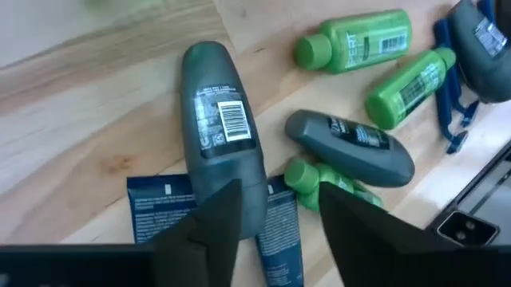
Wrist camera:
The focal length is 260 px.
(1) If the end effector wanted to touch the blue flat tube at (160,209), how should it shift along each of its own axes?
[A] right by 69 millimeters; up by 33 millimeters; forward by 36 millimeters
[B] left by 69 millimeters; up by 33 millimeters; forward by 36 millimeters
[C] left by 69 millimeters; down by 33 millimeters; forward by 36 millimeters
[D] right by 69 millimeters; down by 33 millimeters; forward by 36 millimeters
Solution: [C] left by 69 millimeters; down by 33 millimeters; forward by 36 millimeters
(2) distance left right from fingers to the dark grey tube at (219,136)?
[A] right by 30 millimeters
[B] left by 30 millimeters
Solution: [B] left by 30 millimeters
(3) remaining TCP advance to the dark grey tube at (219,136)?
[A] 34 millimeters
[B] 20 millimeters
Solution: [A] 34 millimeters
(4) Give the vertical distance between the gripper's pointing direction and the dark grey tube at (219,136) in the hand-mounted camera view. Use millimeters.
Solution: up by 13 millimeters
